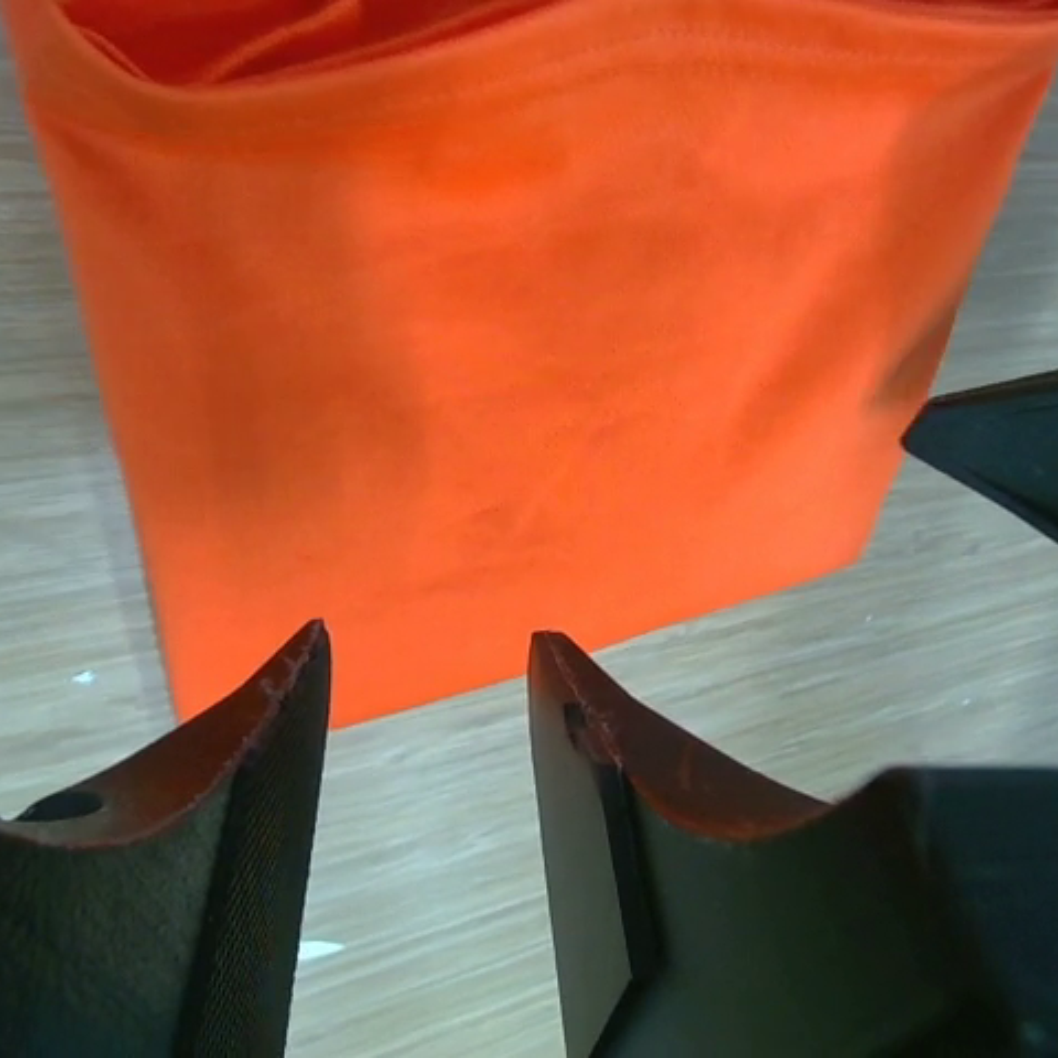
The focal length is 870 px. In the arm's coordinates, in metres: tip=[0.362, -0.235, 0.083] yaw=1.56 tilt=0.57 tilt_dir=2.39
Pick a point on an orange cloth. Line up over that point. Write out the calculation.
Orange cloth: pixel (508, 318)
Going straight down, the gripper lands at: (336, 508)
Offset right in the image ~ 0.040 m
Offset up in the image ~ 0.040 m
Image right, in the arm's axes = (cos(yaw), sin(yaw)) = (cos(1.56), sin(1.56)) = (0.011, 1.000)
Image up, in the arm's axes = (-sin(yaw), cos(yaw)) = (-1.000, 0.011)
Move = offset right * image right + offset up * image up = 0.040 * (0.011, 1.000) + 0.040 * (-1.000, 0.011) = (-0.040, 0.040) m
Target = tip + move = (0.362, -0.235) + (-0.040, 0.040) = (0.322, -0.195) m
Length of the move = sqrt((-0.040)**2 + 0.040**2) = 0.057 m
Lined up before the move (within 0.02 m)? 0.057 >= 0.02, so no
